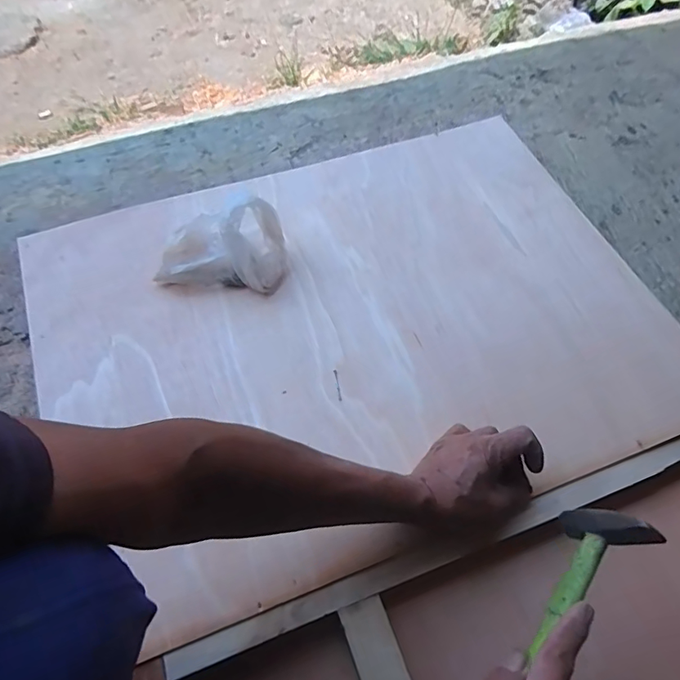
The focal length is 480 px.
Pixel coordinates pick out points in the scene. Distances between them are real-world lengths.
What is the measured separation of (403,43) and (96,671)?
4.548 ft

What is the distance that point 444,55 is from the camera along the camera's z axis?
116.4 cm

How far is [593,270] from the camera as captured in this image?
0.649 m

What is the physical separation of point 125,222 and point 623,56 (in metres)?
1.072

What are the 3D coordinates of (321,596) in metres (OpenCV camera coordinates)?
(-0.017, 0.239, 0.437)

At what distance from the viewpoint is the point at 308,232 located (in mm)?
657

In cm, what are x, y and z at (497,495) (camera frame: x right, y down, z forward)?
(14.5, 14.4, 44.4)

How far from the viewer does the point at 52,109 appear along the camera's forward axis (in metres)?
1.107

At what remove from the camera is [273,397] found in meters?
0.538

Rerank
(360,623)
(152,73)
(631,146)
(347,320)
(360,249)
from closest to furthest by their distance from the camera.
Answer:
(360,623) < (347,320) < (360,249) < (631,146) < (152,73)

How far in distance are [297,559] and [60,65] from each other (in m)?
1.306

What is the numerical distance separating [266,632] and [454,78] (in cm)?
104.4

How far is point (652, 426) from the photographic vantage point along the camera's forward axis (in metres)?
0.534

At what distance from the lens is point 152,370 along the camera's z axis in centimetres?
55.8

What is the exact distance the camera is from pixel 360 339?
583mm

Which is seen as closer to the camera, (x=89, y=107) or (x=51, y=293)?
(x=51, y=293)

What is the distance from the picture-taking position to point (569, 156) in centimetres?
92.8

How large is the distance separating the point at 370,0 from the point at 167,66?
596 mm

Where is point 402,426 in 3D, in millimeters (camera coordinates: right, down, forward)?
(69, 97, 537)

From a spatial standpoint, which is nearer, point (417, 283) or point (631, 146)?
point (417, 283)

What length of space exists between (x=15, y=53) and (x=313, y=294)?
3.681ft

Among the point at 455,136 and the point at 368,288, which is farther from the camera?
the point at 455,136

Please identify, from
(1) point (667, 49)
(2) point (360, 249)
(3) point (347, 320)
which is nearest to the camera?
(3) point (347, 320)
